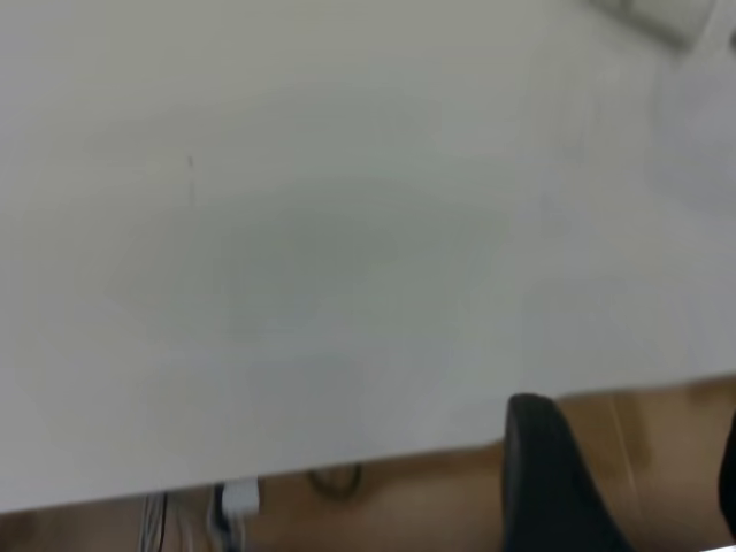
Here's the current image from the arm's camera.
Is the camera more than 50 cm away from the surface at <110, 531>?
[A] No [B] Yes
[B] Yes
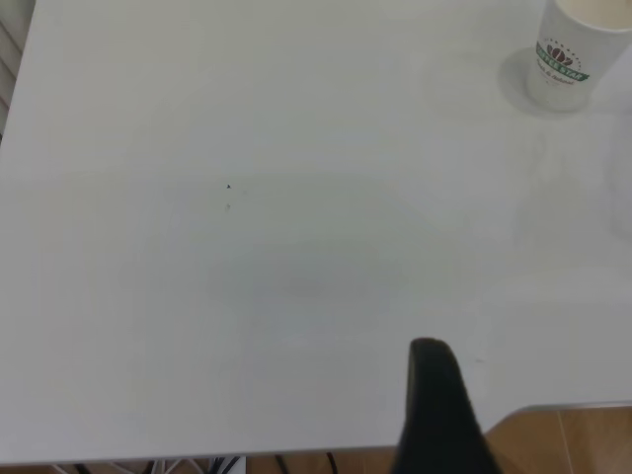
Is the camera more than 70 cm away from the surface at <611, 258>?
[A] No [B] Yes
[A] No
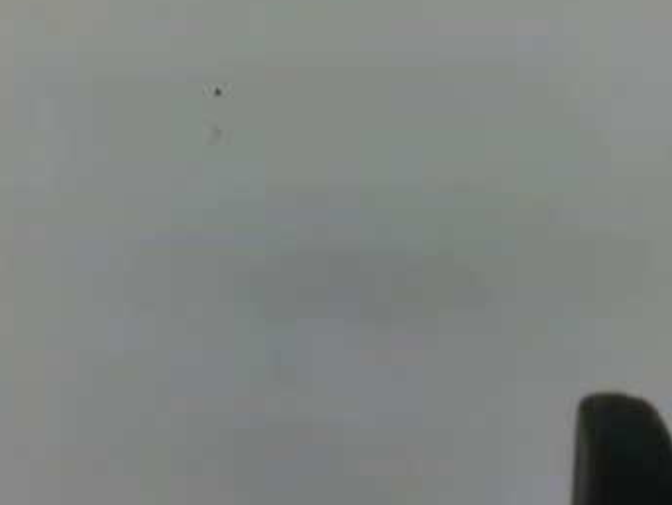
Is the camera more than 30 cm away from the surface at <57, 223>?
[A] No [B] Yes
[B] Yes
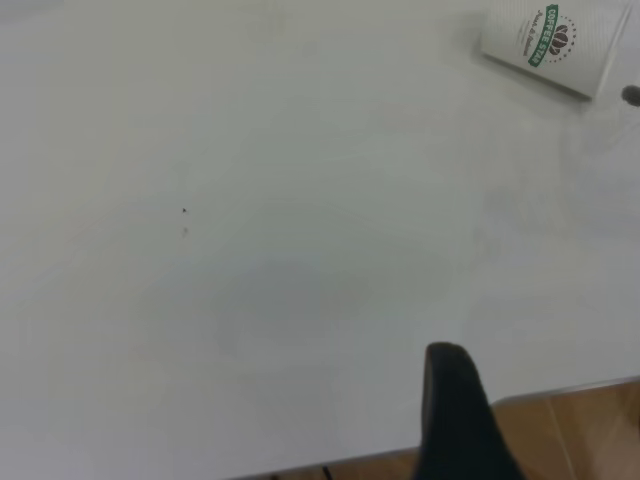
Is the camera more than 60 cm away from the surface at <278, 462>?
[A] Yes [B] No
[B] No
